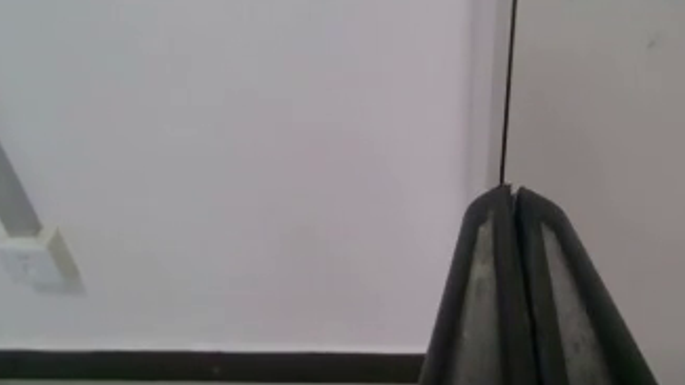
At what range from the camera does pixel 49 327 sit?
968 mm

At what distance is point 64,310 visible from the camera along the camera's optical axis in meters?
0.944

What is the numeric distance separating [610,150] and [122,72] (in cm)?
49.9

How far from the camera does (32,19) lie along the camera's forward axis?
2.301 feet

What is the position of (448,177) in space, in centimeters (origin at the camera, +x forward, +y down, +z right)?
(74.4, -1.6, 11.8)

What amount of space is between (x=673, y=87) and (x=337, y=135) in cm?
40.7

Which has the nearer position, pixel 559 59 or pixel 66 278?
pixel 559 59

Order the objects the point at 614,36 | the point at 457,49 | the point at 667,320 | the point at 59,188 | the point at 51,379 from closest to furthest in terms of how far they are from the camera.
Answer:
the point at 614,36 → the point at 667,320 → the point at 457,49 → the point at 59,188 → the point at 51,379

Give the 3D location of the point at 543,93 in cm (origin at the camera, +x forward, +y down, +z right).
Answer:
(38.4, -5.7, 11.5)

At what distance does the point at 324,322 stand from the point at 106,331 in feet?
0.964

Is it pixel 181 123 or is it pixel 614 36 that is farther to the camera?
pixel 181 123

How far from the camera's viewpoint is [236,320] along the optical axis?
924 mm

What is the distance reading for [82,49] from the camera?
712 mm

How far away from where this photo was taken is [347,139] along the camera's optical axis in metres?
0.732

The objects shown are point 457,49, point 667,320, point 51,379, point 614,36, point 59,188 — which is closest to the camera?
point 614,36

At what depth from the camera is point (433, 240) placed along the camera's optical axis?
2.629 feet

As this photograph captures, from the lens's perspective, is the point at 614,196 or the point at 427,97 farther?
the point at 427,97

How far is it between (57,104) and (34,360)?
1.393 feet

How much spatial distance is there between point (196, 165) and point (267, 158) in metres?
0.079

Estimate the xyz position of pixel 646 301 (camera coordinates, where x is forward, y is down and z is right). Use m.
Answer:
(0.483, 0.082, 0.229)

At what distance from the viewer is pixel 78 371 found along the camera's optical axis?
3.284 ft

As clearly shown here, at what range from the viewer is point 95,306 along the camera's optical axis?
3.060 ft

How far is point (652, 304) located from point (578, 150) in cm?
16.2
